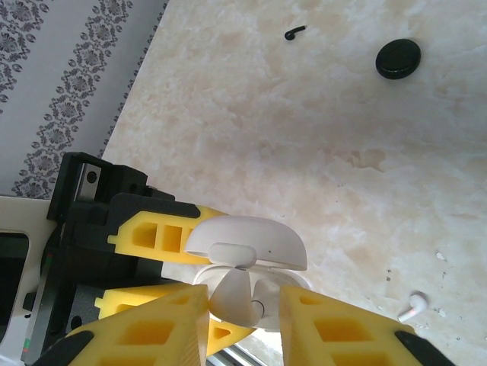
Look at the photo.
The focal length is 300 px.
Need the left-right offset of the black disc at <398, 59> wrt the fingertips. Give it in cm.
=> 18.6 to the right
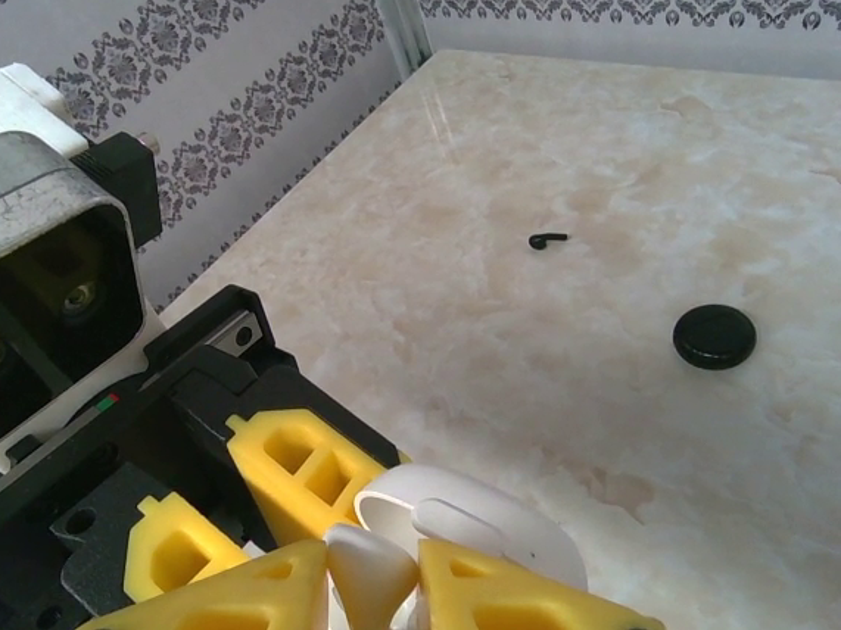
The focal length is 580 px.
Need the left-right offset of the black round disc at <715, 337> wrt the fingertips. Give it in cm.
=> 23.2 to the right
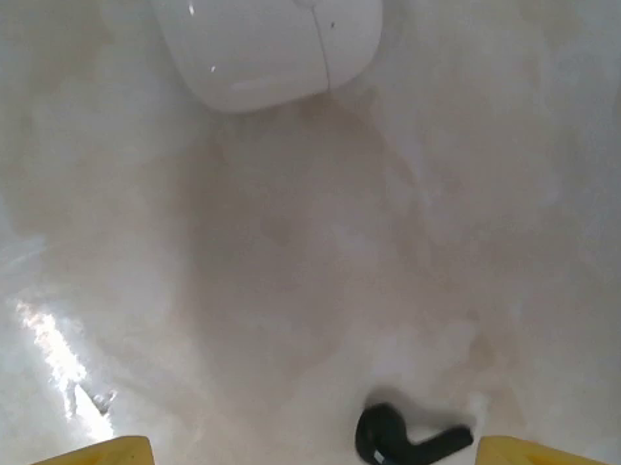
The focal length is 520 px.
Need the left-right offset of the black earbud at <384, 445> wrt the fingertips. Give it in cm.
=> 1.8 to the right
